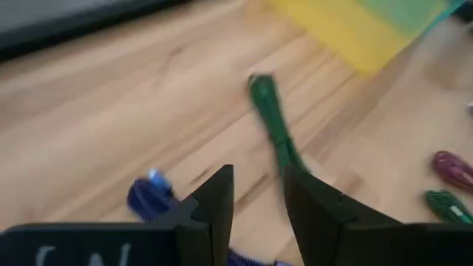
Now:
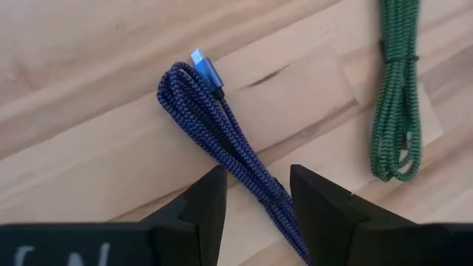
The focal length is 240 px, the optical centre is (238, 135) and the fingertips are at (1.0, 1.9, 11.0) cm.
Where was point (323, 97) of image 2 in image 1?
[244, 177]
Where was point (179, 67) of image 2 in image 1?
[140, 182]
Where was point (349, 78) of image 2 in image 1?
[257, 162]
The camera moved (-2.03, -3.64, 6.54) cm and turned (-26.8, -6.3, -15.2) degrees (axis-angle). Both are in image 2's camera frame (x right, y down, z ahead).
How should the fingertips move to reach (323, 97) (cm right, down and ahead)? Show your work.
Match in image 1: (244, 177)
Lens distortion: small
Corrected for the turn = (244, 177) rotated by (26.8, 6.3, 15.2) degrees = (275, 67)
Shift in x = 275 - 323 = -48 px
Pixels from centre = 275 - 238 = 37 px
Depth = (focal length × move right - pixels from centre × move ahead) / shift = (240 × (-2.03) - 37 × 6.54) / (-48) = (-487.2 - 241.98) / (-48) = -729.18 / (-48) = 15.2 cm
Right of the camera = (x - centre x) × depth / focal length = (323 - 238) × 15.2 / 240 = 5.4 cm
Down from the camera = (y - centre y) × depth / focal length = (97 - 135) × 15.2 / 240 = -2.4 cm
Offset = (right, down, depth) - fingertips = (5.4, -2.4, 15.2) - (1.0, 1.9, 11.0) = (4.4, -4.3, 4.2) cm
Between the fingers? no
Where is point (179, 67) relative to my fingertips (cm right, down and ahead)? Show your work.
Match in image 1: (140, 182)
Lens distortion: small
Corrected for the turn = (140, 182) rotated by (26.8, 6.3, 15.2) degrees = (173, 44)
Shift in y = 44 - 67 = -23 px
Pixels from centre = 44 - 135 = -91 px
Depth = (focal length × move down - pixels from centre × move ahead) / shift = (240 × (-3.64) - (-91) × 6.54) / (-23) = (-873.6 - (-595.14)) / (-23) = -278.46 / (-23) = 12.1 cm
Right of the camera = (x - centre x) × depth / focal length = (179 - 238) × 12.1 / 240 = -3.0 cm
Down from the camera = (y - centre y) × depth / focal length = (67 - 135) × 12.1 / 240 = -3.4 cm
Offset = (right, down, depth) - fingertips = (-3.0, -3.4, 12.1) - (1.0, 1.9, 11.0) = (-4.0, -5.3, 1.1) cm
Between the fingers? no
